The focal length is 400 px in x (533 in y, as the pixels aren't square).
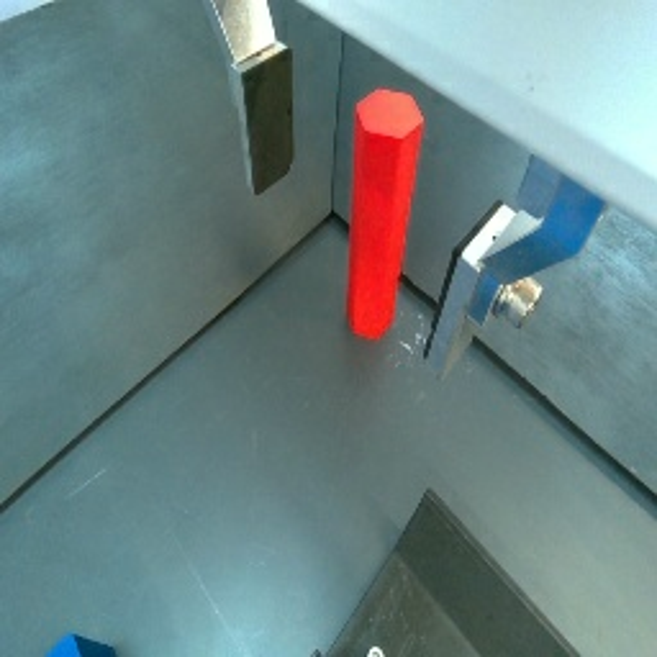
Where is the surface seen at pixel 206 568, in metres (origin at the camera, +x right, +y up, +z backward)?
(-0.076, -0.119, -0.268)

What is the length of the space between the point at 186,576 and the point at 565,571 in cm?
25.3

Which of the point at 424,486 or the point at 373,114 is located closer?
the point at 373,114

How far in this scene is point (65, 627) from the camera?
0.831 feet

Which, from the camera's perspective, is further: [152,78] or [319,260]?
[319,260]

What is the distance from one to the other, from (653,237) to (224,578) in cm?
34.3

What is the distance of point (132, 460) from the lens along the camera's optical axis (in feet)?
0.994

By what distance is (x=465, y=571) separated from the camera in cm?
24.1

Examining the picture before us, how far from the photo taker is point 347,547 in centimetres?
27.3

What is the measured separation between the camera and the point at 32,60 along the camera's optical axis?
0.279 m

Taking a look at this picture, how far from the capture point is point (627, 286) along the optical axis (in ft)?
0.936

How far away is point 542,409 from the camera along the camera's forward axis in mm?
318

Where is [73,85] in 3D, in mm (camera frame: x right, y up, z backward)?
(-182, 135, -292)

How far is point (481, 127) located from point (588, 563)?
0.853 ft

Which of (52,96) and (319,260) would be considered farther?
(319,260)

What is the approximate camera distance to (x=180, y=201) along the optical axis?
33.4 centimetres

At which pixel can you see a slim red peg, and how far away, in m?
(381,219), 0.269 m

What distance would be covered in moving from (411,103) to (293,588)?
9.59 inches
